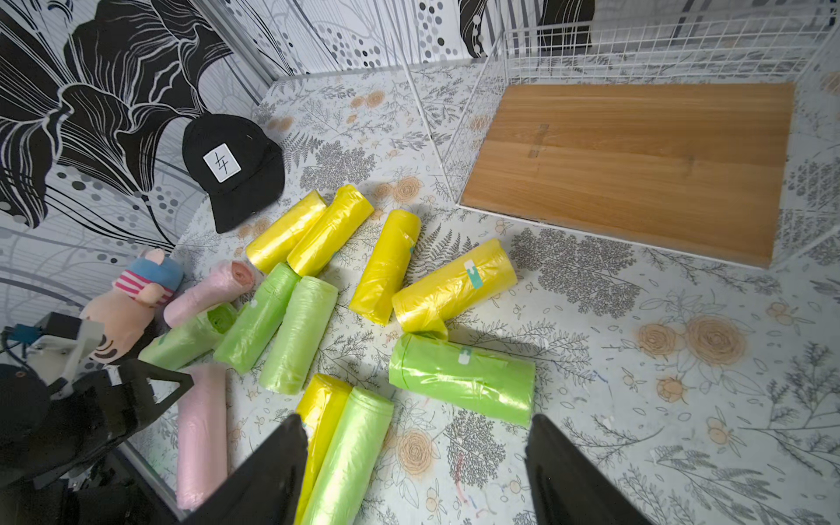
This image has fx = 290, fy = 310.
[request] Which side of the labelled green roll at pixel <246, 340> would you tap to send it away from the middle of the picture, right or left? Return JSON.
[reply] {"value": "right"}
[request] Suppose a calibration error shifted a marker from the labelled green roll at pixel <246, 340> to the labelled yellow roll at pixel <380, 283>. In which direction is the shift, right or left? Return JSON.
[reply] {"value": "right"}
